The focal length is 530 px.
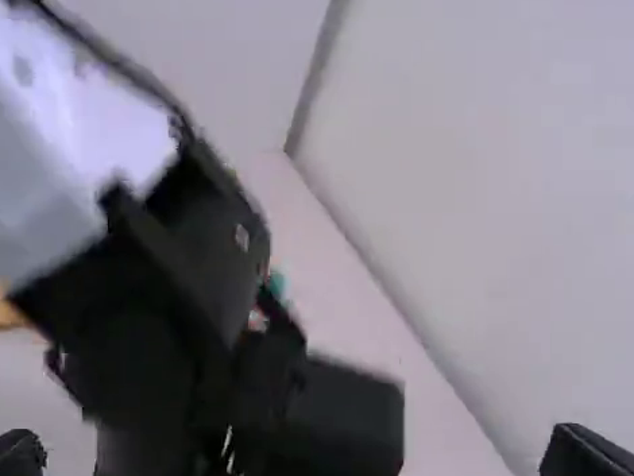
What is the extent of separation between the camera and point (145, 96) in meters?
0.173

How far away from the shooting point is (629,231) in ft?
1.650

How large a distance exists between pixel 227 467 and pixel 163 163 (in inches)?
5.14

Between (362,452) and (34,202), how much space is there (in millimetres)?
139

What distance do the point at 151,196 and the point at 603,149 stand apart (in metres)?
0.496

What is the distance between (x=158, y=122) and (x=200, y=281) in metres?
0.057

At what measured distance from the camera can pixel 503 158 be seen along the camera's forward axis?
62.5 centimetres

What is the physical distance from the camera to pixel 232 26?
83.1 centimetres

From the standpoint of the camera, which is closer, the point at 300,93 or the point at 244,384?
the point at 244,384

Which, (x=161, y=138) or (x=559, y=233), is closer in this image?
(x=161, y=138)

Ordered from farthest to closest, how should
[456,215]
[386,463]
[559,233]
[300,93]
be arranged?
[300,93] → [456,215] → [559,233] → [386,463]

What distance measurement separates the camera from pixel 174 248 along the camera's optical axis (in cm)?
15.2

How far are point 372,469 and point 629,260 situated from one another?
0.414 metres

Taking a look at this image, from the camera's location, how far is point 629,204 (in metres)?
0.504

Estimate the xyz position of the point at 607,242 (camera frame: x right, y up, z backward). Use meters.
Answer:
(0.280, -0.004, -0.521)

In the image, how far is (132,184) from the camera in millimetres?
150

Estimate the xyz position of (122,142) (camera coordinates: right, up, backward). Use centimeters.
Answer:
(-5.7, 2.8, -15.4)

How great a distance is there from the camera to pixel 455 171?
2.261 ft

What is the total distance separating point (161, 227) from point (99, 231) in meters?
0.018

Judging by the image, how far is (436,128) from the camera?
2.357ft

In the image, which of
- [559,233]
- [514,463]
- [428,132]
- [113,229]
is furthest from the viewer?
[428,132]

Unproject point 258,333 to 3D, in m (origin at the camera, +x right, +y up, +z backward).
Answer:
(-0.025, -0.040, -0.219)

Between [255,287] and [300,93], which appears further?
[300,93]
